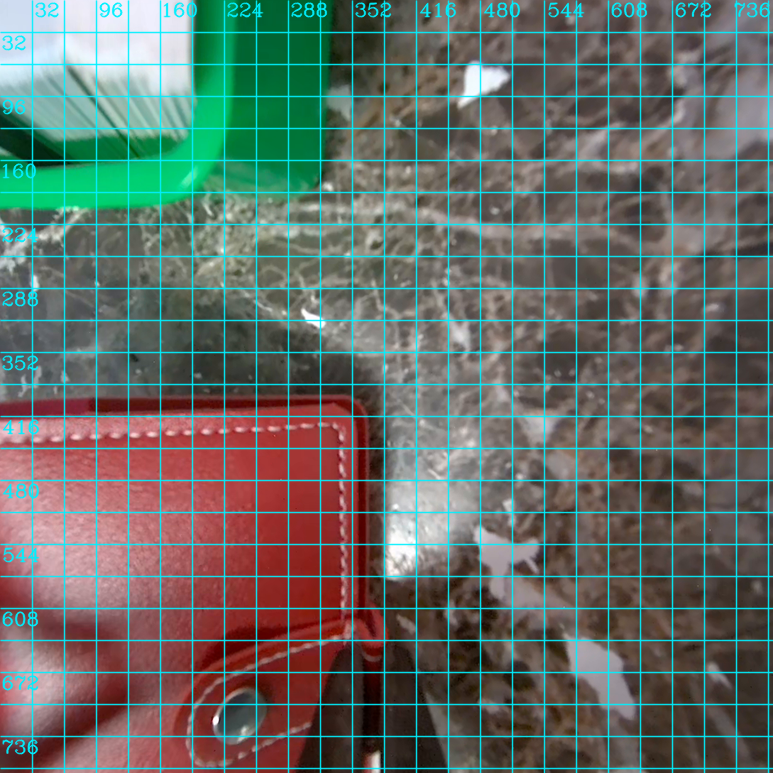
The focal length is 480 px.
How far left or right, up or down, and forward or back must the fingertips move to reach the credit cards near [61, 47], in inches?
1.5 in left / 3.9 in up / 0.5 in forward.
